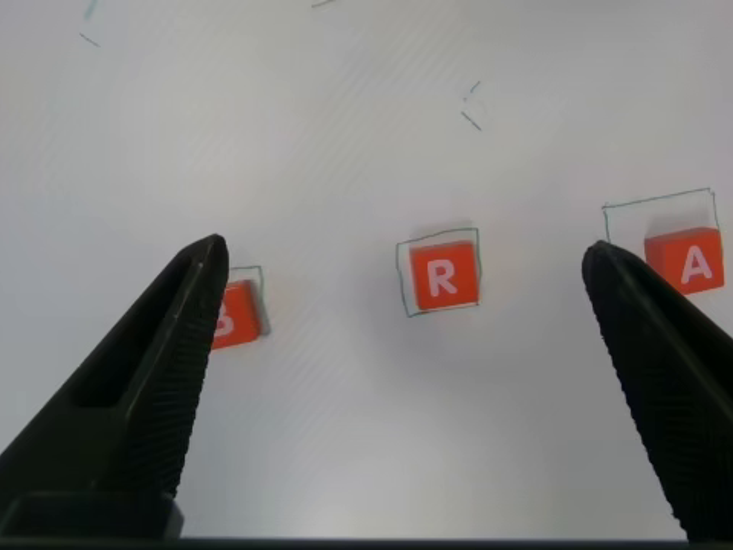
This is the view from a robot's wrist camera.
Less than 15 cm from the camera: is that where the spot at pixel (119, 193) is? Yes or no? no
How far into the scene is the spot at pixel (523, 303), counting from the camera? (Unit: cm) 25.5 cm.
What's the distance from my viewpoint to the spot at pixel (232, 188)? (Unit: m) Maybe 0.243 m.
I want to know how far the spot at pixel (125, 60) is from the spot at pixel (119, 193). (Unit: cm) Approximately 6.3 cm.
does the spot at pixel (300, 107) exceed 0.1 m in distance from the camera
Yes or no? yes
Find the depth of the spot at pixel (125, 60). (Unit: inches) 9.1 in or so.
